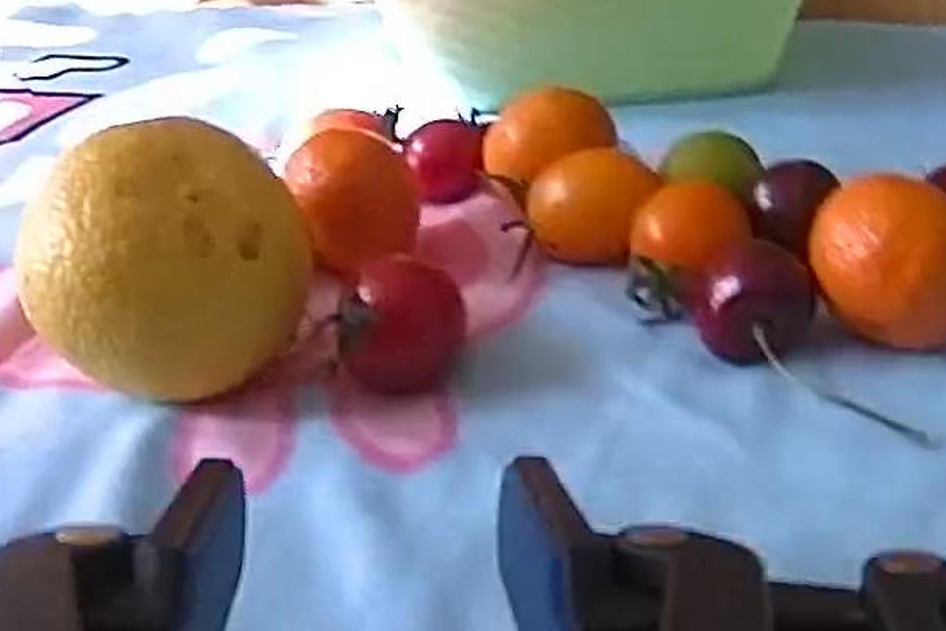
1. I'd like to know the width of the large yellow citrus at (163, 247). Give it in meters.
0.064
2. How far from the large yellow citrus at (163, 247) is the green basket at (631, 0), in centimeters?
21.2
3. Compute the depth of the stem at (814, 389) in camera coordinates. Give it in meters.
0.235
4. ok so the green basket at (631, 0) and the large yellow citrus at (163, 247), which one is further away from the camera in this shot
green basket
